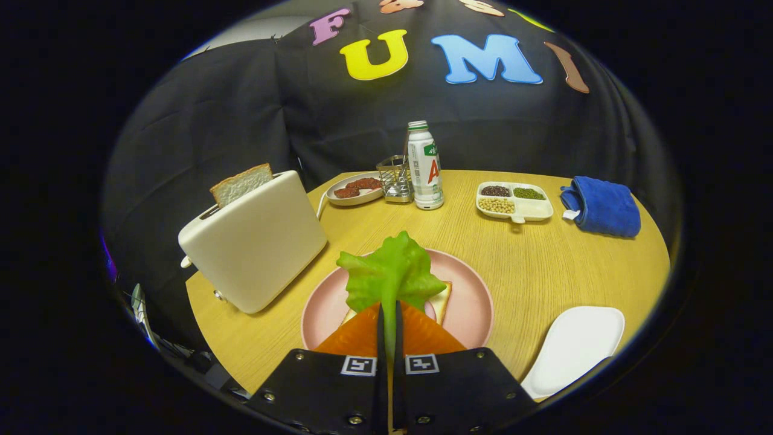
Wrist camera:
Please give distance of the pink plate near (468, 322) from the white toaster near (253, 240).
Answer: 11.2 inches
Please give distance of the bread slice near (245, 182) from the white bottle near (423, 148).
Answer: 12.1 inches
From this photo, how wide is the white bottle?
Answer: 2.2 inches
What's the range from the camera to the pink plate?
Answer: 6.8 inches
Tell me which of the white bottle and the bread slice near (245, 182) is more distant from the lens.
Answer: the white bottle
